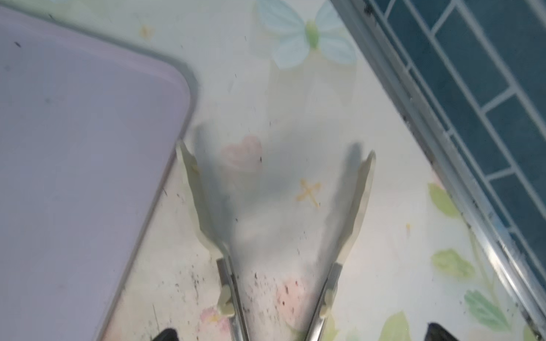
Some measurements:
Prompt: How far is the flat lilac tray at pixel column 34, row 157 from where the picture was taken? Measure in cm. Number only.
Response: 22.7

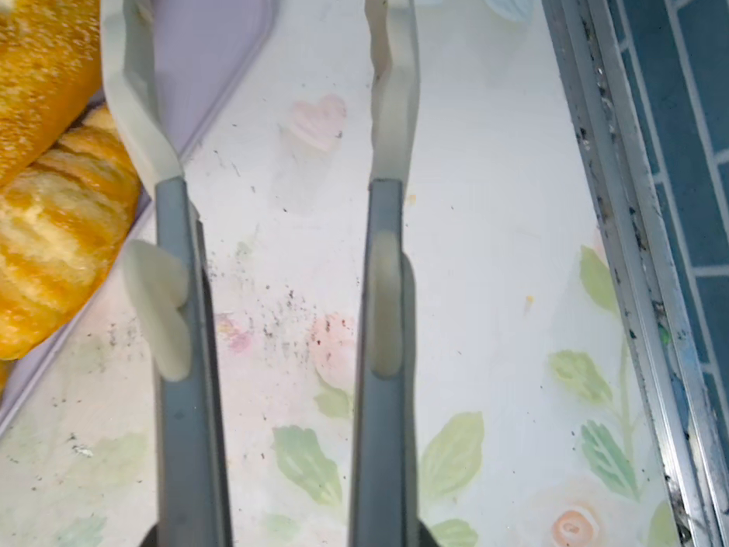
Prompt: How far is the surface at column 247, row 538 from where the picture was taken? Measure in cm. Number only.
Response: 29.9

